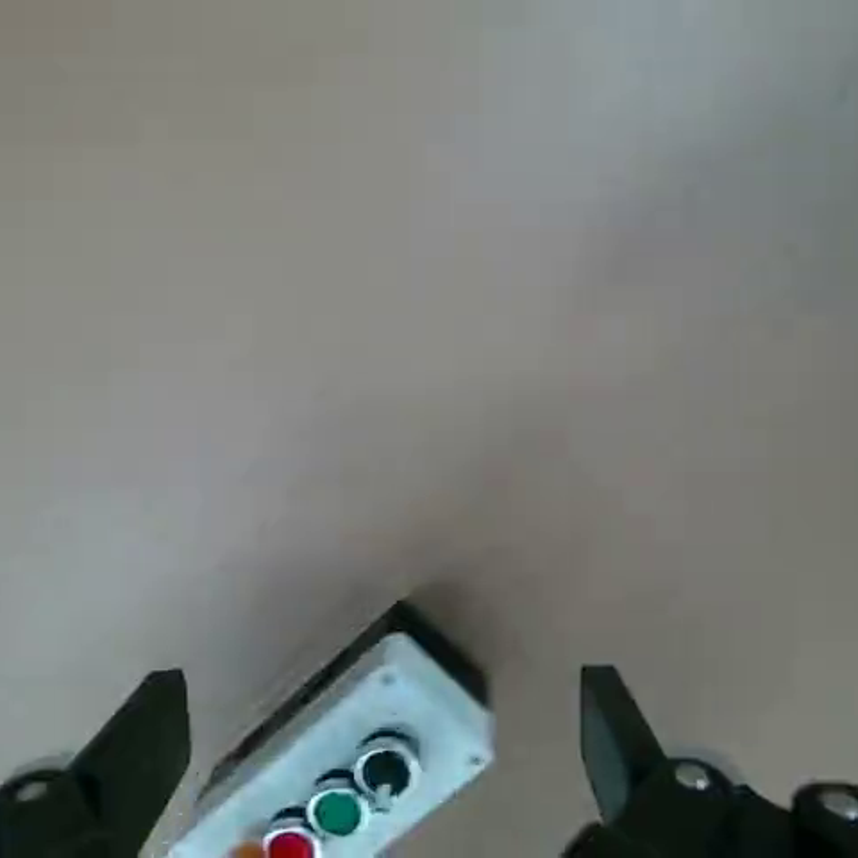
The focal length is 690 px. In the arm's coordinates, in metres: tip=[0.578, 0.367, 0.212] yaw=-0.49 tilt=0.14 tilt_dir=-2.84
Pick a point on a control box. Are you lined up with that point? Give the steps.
Control box: at (376, 742)
Going straight down, the gripper lands at: (451, 455)
Gap right in the picture: about -0.028 m
Gap up in the picture: about -0.115 m
Picture right, in the arm's axes = (cos(yaw), sin(yaw)) = (cos(-0.49), sin(-0.49)) = (0.882, -0.471)
Picture up, in the arm's axes = (-sin(yaw), cos(yaw)) = (0.471, 0.882)
Move = gap right * picture right + gap up * picture up = -0.028 * (0.882, -0.471) + (-0.115) * (0.471, 0.882) = (-0.079, -0.088) m
New position = tip + move = (0.578, 0.367) + (-0.079, -0.088) = (0.499, 0.279) m
Length of the move = sqrt((-0.079)^2 + (-0.088)^2) = 0.118 m
Lined up (within 0.02 m)? 0.118 >= 0.02, so no
